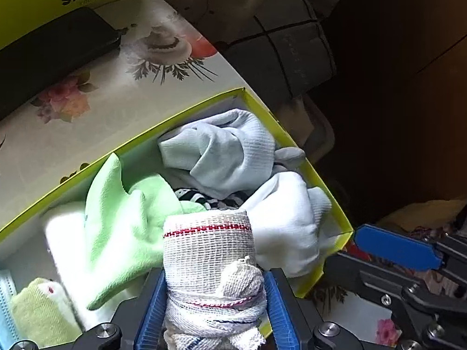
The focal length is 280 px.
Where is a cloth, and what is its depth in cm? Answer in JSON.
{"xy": [221, 155], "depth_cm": 17.9}
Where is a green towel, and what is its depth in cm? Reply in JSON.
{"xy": [42, 311], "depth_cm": 11.4}
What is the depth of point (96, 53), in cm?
21.8
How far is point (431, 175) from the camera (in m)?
0.713
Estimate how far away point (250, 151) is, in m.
0.180
